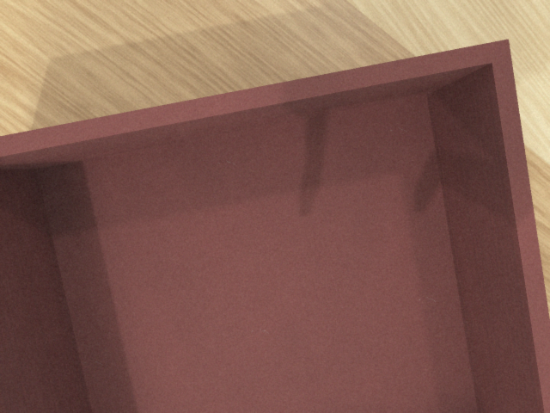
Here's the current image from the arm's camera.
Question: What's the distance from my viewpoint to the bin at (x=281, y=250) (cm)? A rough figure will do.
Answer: About 24 centimeters.

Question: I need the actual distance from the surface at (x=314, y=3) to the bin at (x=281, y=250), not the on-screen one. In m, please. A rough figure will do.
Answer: About 0.12 meters.

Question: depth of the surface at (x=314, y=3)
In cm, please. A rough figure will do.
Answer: About 23 centimeters.

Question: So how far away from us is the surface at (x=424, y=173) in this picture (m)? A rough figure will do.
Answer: About 0.23 meters.

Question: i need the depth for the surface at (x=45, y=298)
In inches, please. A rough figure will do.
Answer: About 9 inches.

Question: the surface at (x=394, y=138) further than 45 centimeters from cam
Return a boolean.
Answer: False

